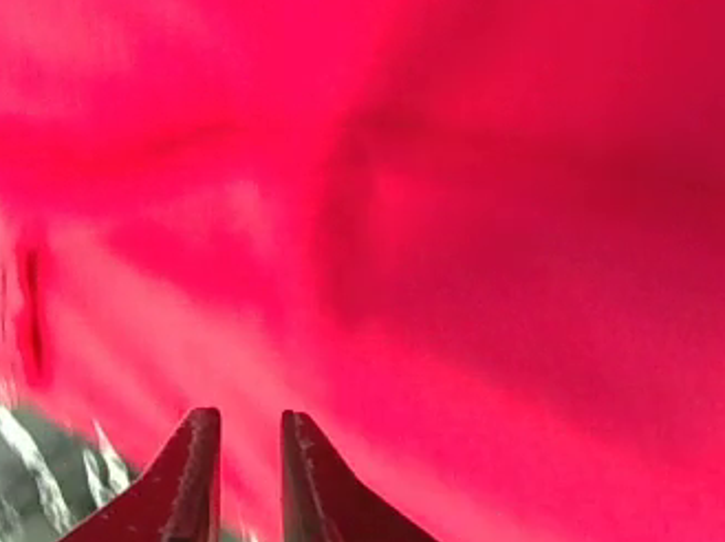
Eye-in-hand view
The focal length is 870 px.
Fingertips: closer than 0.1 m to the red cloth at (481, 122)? yes
